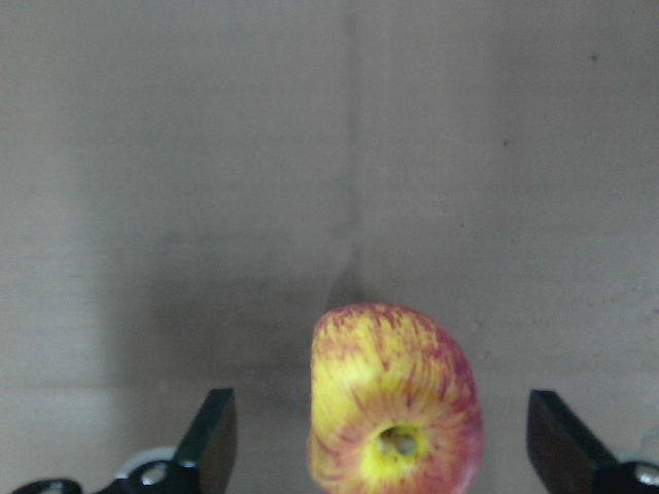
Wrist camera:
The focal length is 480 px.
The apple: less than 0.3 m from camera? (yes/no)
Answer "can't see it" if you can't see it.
yes
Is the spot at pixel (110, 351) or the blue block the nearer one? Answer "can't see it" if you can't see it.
can't see it
